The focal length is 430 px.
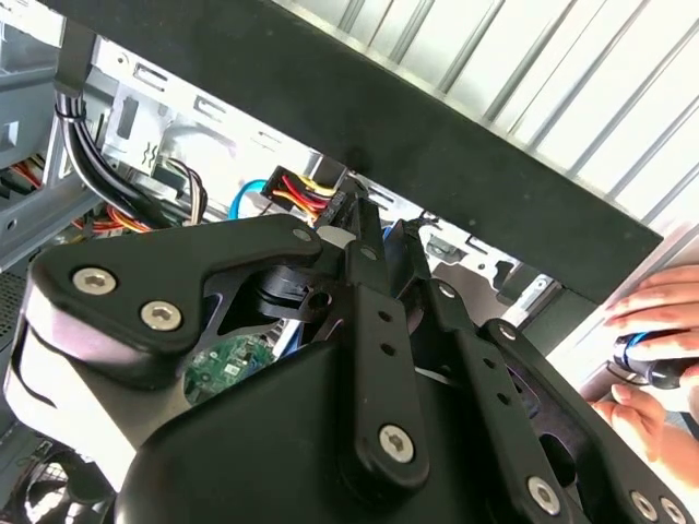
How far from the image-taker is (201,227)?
0.317 ft

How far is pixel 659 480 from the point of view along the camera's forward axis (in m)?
0.09

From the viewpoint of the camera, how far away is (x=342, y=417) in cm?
6.8

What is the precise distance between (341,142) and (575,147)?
24.7 centimetres

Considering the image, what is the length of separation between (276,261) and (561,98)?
28.9 centimetres

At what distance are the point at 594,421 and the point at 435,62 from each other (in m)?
0.26

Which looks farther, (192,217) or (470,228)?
(192,217)

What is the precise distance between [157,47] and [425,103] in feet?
0.29

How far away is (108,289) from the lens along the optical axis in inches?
2.76

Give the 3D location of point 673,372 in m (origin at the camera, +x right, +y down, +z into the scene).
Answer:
(0.270, 0.094, 0.355)

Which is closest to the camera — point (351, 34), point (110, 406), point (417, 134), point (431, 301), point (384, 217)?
point (110, 406)

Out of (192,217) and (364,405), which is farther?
(192,217)

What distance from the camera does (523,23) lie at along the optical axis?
282mm

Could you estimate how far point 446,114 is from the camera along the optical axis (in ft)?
0.48

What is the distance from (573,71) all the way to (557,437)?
11.18 inches

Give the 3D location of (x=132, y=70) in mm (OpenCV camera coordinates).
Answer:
(-74, -65, 147)

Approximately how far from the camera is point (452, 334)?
103 millimetres

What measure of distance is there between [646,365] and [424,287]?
0.34 m

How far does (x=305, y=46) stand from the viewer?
137 millimetres

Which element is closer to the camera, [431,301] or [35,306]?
[35,306]

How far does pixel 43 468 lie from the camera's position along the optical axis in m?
0.36

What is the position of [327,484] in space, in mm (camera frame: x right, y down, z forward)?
(-3, 31, 60)

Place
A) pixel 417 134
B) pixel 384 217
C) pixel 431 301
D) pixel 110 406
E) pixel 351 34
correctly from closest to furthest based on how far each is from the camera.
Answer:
pixel 110 406 → pixel 431 301 → pixel 417 134 → pixel 384 217 → pixel 351 34
